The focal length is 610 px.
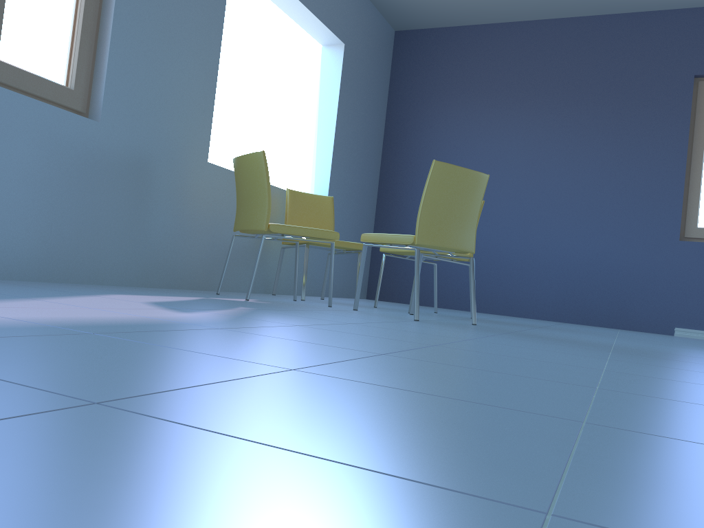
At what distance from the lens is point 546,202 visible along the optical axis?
4985mm

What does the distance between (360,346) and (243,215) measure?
6.04 feet

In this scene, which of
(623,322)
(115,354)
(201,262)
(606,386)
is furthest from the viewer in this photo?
(623,322)

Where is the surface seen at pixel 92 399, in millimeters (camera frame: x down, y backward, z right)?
(124, -558, -238)

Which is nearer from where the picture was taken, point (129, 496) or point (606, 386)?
point (129, 496)

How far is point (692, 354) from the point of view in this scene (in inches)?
92.7

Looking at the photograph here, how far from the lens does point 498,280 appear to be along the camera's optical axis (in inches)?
201

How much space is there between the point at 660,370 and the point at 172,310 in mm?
1295

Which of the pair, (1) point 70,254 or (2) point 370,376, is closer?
(2) point 370,376

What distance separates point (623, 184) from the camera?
4760 millimetres

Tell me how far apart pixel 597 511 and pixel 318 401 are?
0.33 metres

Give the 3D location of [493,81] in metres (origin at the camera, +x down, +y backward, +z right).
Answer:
(-1.57, -5.24, 1.22)

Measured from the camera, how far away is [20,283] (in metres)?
2.22

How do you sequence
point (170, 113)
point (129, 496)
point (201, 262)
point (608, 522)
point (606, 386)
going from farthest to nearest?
point (201, 262), point (170, 113), point (606, 386), point (608, 522), point (129, 496)

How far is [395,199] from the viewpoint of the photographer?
5.53m

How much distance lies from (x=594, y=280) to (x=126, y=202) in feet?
11.7

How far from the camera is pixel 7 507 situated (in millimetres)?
307

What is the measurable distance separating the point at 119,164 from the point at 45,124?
16.1 inches

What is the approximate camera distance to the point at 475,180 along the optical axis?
2.76m

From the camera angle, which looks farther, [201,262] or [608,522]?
[201,262]

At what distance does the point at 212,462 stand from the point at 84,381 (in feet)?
0.93

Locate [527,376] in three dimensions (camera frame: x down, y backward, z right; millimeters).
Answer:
(200, -1084, 312)

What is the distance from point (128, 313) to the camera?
1.49m
